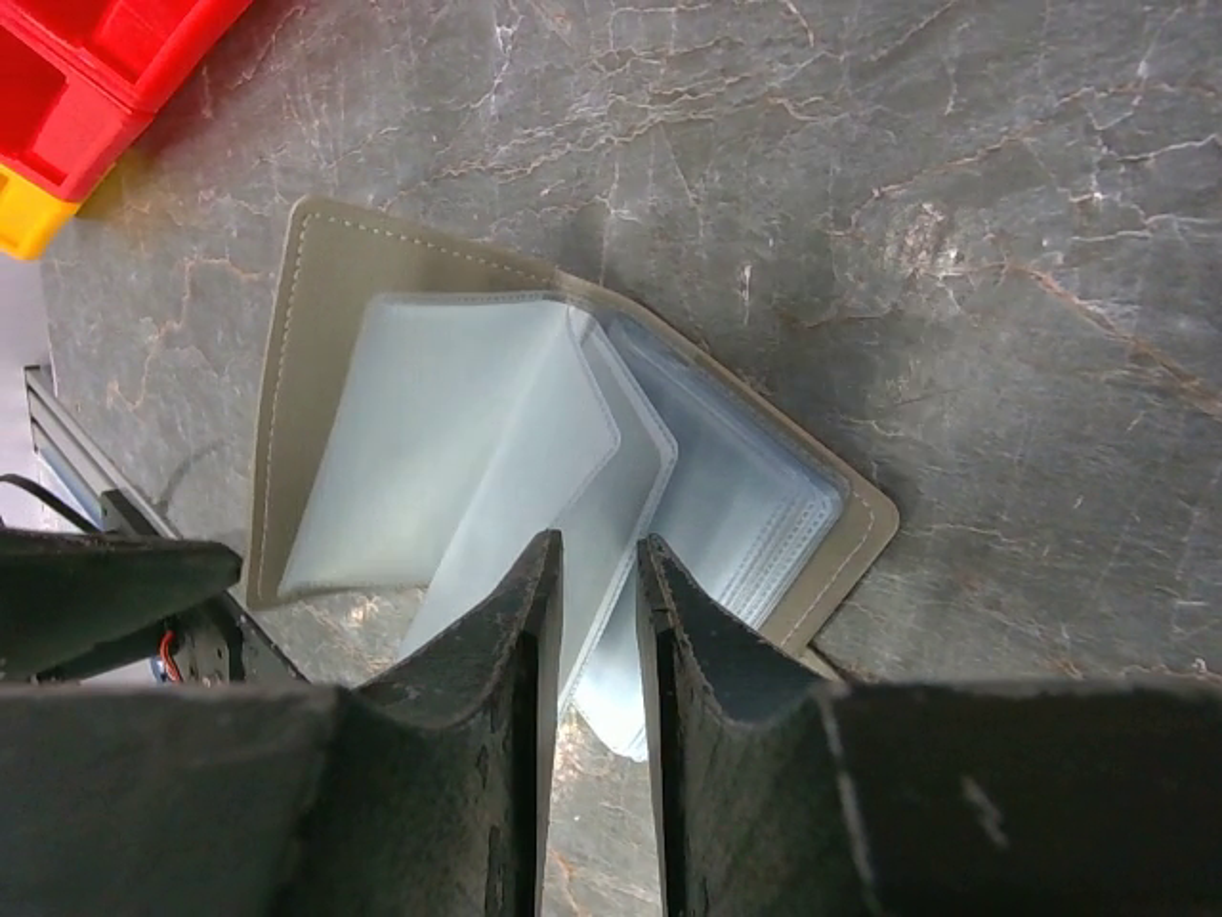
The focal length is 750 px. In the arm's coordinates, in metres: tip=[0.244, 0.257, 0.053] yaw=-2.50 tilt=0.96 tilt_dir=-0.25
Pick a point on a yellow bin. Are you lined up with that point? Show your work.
Yellow bin: at (31, 214)
Going straight down, the gripper lands at: (619, 541)
Error right in the picture ≈ -0.412 m
Error up in the picture ≈ 0.102 m
Picture right, in the arm's axes = (cos(yaw), sin(yaw)) = (cos(-2.50), sin(-2.50)) = (-0.801, -0.598)
Picture up, in the arm's axes = (-sin(yaw), cos(yaw)) = (0.598, -0.801)
Move = error right × picture right + error up × picture up = -0.412 × (-0.801, -0.598) + 0.102 × (0.598, -0.801) = (0.391, 0.165) m
Goal = tip + move = (0.244, 0.257) + (0.391, 0.165) = (0.635, 0.422) m
Length of the move = √(0.391² + 0.165²) = 0.424 m
Lined up (within 0.02 m)? 0.424 ≥ 0.02, so no
